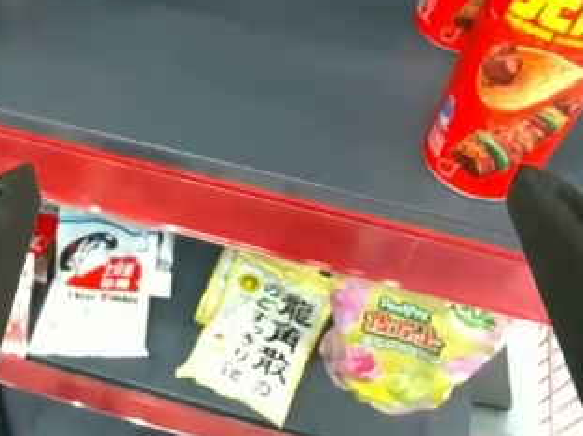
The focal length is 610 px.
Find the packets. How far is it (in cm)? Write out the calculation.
Pixel: (271, 328)
Opposite edges: (200, 305), (312, 353)
Size in pixels = √((312 − 200)² + (353 − 305)²) = 122 px
True size ≈ 14.6 cm
Distance = focal length × true size ÷ size in pixels = 610 × 14.6 ÷ 122 = 73.0 cm
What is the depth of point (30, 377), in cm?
72.8
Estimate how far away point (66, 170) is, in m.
0.365
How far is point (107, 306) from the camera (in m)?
0.727
